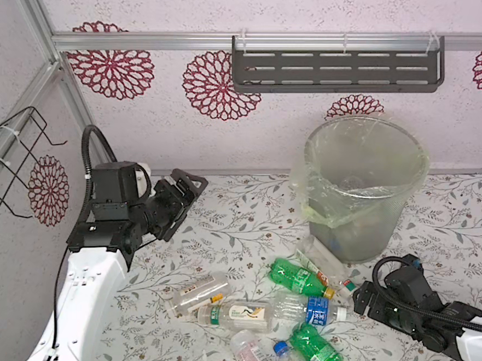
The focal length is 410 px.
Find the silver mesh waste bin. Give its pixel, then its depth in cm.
(361, 177), 101.4 cm
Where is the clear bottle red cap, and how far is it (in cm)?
(256, 356), 82.7 cm
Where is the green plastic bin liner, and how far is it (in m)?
(349, 171), 0.991 m
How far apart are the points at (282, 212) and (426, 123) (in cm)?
48.2
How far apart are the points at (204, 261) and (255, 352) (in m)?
0.302
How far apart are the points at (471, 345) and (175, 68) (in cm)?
88.8
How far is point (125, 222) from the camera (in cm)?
57.8
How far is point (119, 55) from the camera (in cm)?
98.8
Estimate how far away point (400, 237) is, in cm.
108.8
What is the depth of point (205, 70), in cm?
102.3
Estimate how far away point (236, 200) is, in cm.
116.8
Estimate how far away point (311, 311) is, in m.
0.886
